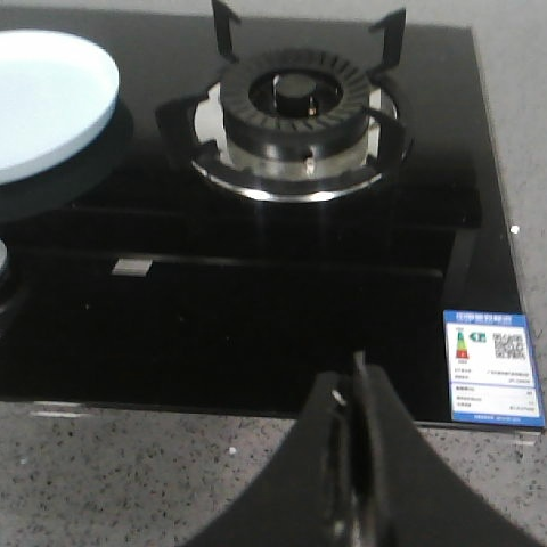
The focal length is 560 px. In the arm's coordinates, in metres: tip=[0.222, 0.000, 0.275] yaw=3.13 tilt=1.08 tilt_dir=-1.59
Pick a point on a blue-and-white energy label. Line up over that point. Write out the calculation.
Blue-and-white energy label: at (492, 367)
Going straight down, the gripper lands: below the image
Error right in the image: about 0.077 m
Error up in the image: about 0.101 m
Image right, in the arm's axes = (cos(yaw), sin(yaw)) = (cos(3.13), sin(3.13)) = (-1.000, 0.012)
Image up, in the arm's axes = (-sin(yaw), cos(yaw)) = (-0.012, -1.000)
Move = error right * image right + error up * image up = 0.077 * (-1.000, 0.012) + 0.101 * (-0.012, -1.000) = (-0.078, -0.100) m
Goal = tip + move = (0.222, 0.000) + (-0.078, -0.100) = (0.144, -0.100) m
Length of the move = sqrt((-0.078)^2 + (-0.100)^2) = 0.127 m
Lined up before the move (within 0.02 m)? 0.127 >= 0.02, so no
